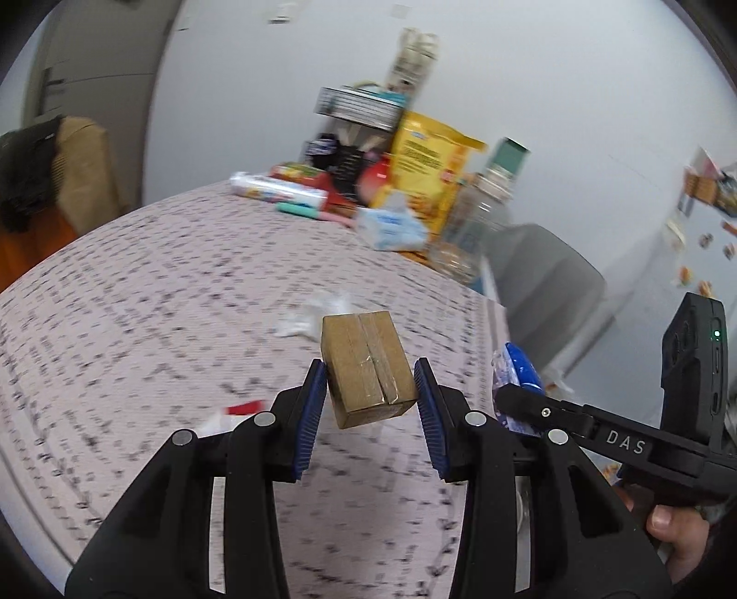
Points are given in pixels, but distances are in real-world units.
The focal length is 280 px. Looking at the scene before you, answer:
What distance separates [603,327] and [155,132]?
8.340ft

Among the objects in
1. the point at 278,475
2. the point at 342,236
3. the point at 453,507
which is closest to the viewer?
the point at 278,475

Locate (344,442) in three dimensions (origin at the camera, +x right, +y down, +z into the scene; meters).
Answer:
(-0.020, 0.128, 0.223)

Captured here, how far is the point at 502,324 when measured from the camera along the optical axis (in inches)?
19.26

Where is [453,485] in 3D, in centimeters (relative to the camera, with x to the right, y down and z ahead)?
(8.0, 17.9, 21.4)

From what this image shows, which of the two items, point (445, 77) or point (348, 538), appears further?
point (445, 77)

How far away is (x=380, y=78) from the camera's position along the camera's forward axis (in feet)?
2.546

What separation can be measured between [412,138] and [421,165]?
74mm

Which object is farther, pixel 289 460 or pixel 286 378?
pixel 286 378

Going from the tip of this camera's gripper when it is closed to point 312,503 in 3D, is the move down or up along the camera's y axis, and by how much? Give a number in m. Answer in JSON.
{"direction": "down", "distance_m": 0.123}

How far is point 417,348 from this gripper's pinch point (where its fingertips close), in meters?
0.236

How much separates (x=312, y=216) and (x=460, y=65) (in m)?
0.753

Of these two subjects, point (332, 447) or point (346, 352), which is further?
point (332, 447)

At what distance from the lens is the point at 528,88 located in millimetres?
642

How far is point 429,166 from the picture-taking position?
24.70 inches

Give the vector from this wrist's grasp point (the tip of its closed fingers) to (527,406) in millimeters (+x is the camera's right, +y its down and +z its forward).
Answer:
(89, 28, 1)

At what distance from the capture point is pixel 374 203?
2.284 feet

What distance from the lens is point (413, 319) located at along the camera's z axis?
400mm

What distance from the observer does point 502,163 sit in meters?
0.745

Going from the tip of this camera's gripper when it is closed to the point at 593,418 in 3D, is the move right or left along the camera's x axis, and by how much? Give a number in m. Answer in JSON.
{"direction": "right", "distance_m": 0.103}

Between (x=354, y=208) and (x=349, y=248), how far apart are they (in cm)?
18.2

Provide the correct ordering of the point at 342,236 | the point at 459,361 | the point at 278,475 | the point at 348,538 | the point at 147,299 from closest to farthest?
the point at 278,475 → the point at 348,538 → the point at 147,299 → the point at 459,361 → the point at 342,236

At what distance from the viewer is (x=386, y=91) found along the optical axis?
28.50 inches

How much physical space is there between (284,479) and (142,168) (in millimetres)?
2021

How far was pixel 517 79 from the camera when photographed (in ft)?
2.098

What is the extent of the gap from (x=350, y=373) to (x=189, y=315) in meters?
0.238

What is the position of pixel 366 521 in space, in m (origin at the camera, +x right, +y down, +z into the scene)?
(-0.001, 0.176, 0.169)
